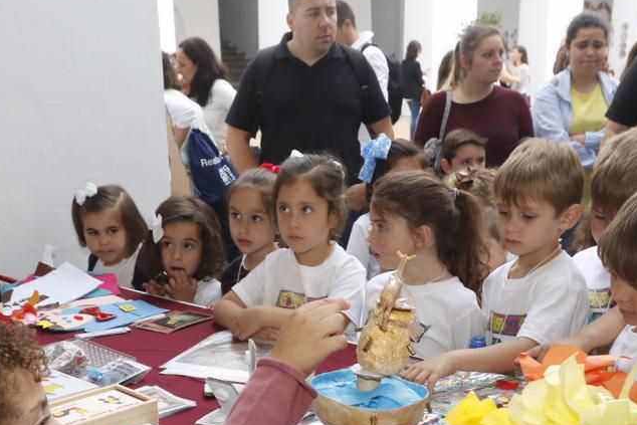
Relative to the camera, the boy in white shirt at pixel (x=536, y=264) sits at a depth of 255 cm.
